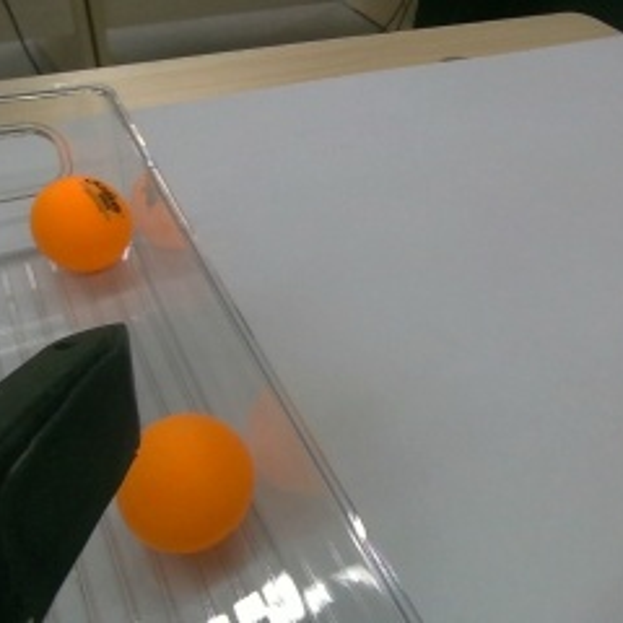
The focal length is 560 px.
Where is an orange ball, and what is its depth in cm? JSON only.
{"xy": [188, 486], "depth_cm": 15.2}
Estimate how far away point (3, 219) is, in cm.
24.5
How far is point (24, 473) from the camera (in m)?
0.060
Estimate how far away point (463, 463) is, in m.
0.209
